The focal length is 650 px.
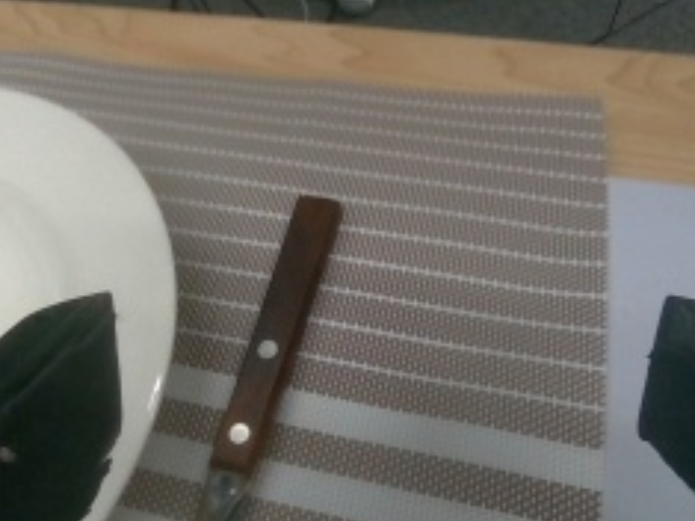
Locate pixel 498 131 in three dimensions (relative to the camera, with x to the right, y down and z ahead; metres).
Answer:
(0.058, -0.050, 0.257)

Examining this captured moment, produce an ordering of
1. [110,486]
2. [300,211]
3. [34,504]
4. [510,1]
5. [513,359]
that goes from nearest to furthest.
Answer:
[34,504], [110,486], [513,359], [300,211], [510,1]

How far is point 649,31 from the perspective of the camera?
125.1 centimetres

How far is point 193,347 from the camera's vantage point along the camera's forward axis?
0.20m

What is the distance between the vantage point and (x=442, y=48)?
1.020 feet

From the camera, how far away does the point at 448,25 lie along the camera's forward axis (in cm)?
128.5

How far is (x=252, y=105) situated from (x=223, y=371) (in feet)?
0.42

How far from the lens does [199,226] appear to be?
0.762 feet

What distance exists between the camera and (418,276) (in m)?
0.21

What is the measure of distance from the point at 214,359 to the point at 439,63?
7.10 inches

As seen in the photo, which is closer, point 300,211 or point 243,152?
point 300,211

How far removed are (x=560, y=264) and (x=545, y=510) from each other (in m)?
0.08

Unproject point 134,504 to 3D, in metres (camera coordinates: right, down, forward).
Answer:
(-0.060, 0.069, 0.174)

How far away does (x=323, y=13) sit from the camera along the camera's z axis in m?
1.33

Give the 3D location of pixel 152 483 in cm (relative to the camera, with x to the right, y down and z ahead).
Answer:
(-5.6, 6.4, 17.8)

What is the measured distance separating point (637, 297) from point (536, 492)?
0.07m

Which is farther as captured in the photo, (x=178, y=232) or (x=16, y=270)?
(x=178, y=232)

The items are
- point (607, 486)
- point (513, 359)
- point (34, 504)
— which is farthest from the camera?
point (513, 359)

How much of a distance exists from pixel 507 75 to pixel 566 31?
3.562 ft

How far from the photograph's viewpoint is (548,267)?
0.21 metres

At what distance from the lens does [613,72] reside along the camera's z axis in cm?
29.6

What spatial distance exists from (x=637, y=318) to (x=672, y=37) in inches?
48.49

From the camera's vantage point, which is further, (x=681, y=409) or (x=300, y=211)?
(x=300, y=211)
